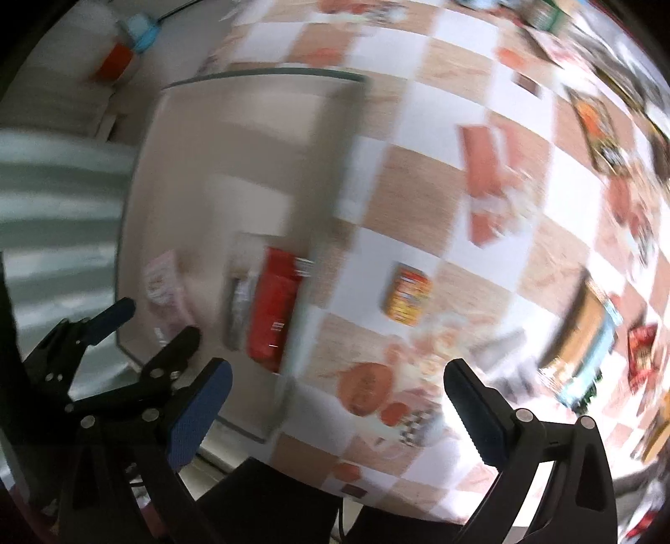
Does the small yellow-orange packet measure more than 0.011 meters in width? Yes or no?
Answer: yes
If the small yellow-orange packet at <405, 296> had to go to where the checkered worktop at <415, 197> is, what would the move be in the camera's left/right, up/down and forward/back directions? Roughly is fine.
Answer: 0.01 meters right, 0.06 meters up and 0.01 meters back
